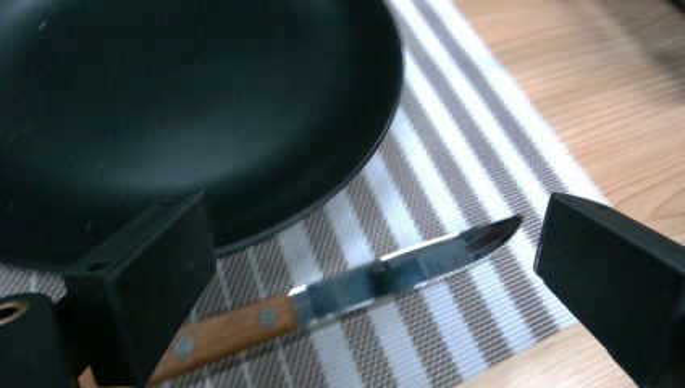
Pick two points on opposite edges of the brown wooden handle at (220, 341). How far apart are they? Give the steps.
True size ≈ 1.4 cm
Edges: (211, 317), (226, 357)
Apparent size = √((226 - 211)² + (357 - 317)²) = 43 px
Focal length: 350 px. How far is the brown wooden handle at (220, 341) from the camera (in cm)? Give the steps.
Depth = focal length × true size / apparent size = 350 × 1.4 / 43 = 11.4 cm
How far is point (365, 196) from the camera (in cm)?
15.6
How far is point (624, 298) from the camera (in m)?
0.067
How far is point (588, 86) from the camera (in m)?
0.203
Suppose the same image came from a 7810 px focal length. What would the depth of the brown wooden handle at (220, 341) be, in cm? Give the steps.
Depth = focal length × true size / apparent size = 7810 × 1.4 / 43 = 254.3 cm
